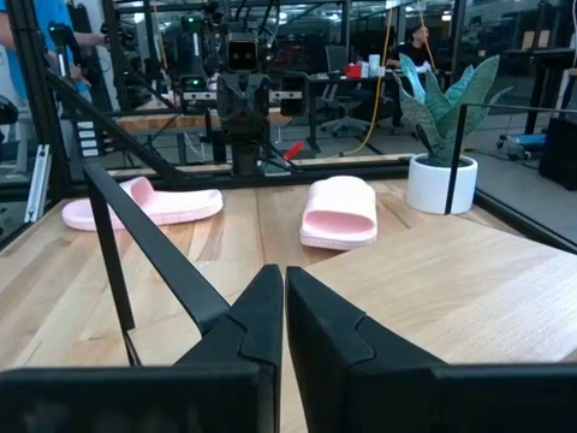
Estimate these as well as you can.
* **the pink slide seen at (340,209) lateral position vs fingertips:** 10 cm to the right
* **the pink slide seen at (340,209) range from camera:** 51 cm
